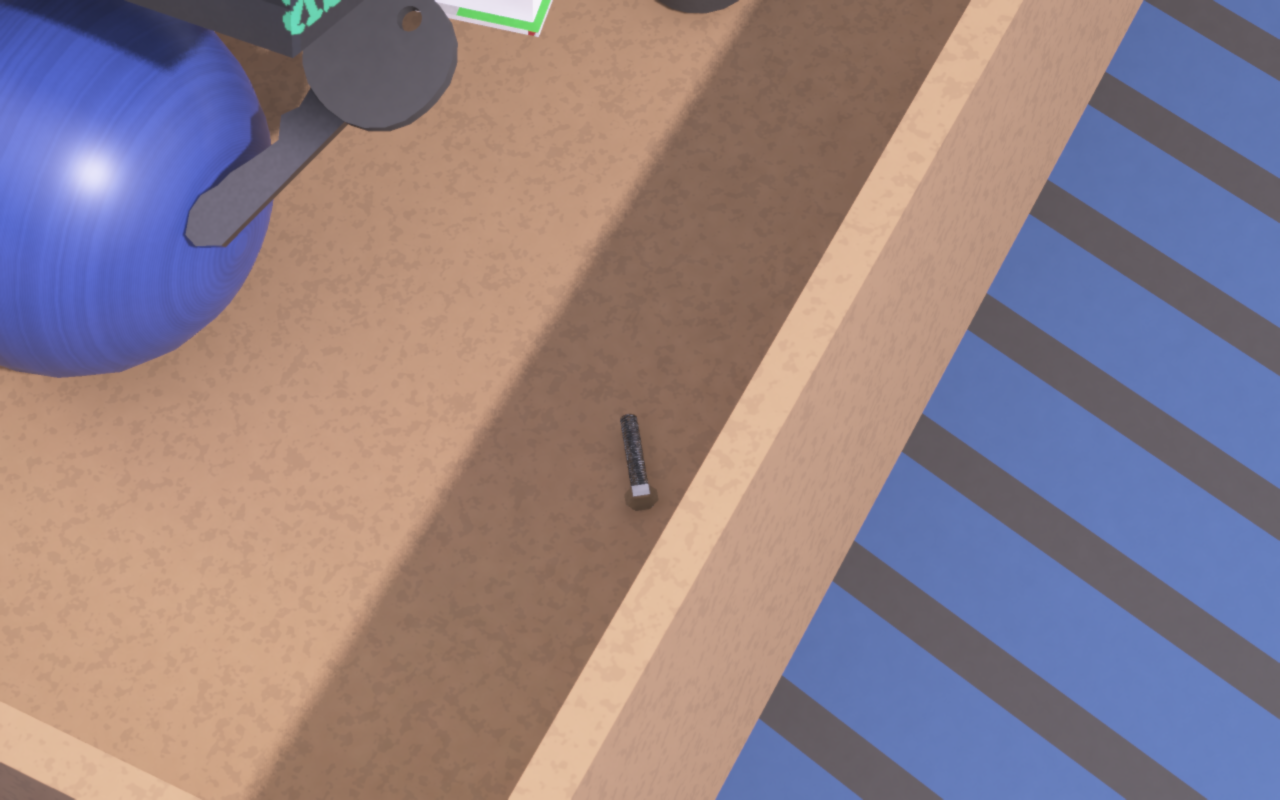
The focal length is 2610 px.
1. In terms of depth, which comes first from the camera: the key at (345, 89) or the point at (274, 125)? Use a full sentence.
Between the key at (345, 89) and the point at (274, 125), the lens is nearest to the key at (345, 89).
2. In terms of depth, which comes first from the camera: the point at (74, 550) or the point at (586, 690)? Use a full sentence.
Between the point at (74, 550) and the point at (586, 690), the lens is nearest to the point at (586, 690).
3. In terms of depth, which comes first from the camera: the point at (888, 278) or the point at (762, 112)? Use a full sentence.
Between the point at (888, 278) and the point at (762, 112), the lens is nearest to the point at (888, 278).
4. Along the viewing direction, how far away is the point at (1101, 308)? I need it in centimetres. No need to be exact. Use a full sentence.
Measured from the camera, the point at (1101, 308) is 45 centimeters away.
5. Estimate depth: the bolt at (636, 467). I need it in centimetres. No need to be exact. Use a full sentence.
The bolt at (636, 467) has a depth from the camera of 43 centimeters.
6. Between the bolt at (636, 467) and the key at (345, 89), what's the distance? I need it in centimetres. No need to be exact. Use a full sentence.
The bolt at (636, 467) and the key at (345, 89) are 8 centimeters apart.
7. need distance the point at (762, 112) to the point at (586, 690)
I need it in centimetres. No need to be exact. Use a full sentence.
Measured in 3D, the distance from the point at (762, 112) to the point at (586, 690) is 17 centimeters.
